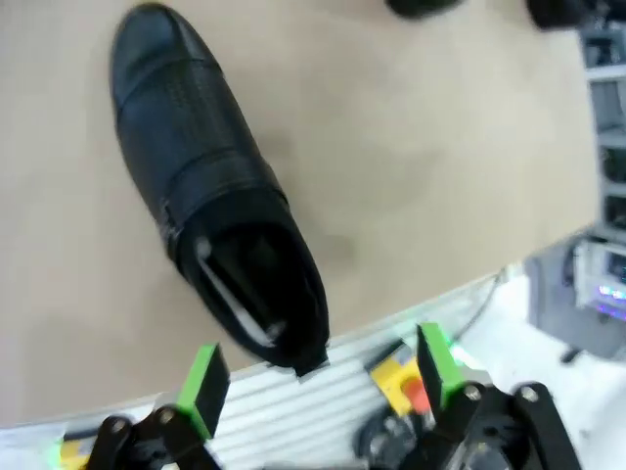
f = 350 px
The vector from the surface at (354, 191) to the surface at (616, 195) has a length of 223.6 centimeters.
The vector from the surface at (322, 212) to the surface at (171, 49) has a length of 17.4 centimeters.
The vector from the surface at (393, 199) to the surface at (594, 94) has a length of 259.7 centimeters.
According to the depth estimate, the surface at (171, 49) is 19.8 centimeters from the camera.
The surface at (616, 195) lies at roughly 160.6 centimeters from the camera.
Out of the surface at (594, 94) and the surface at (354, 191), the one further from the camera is the surface at (594, 94).
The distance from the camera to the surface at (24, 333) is 22.6 centimeters.
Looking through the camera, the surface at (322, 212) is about 29.5 centimeters away.
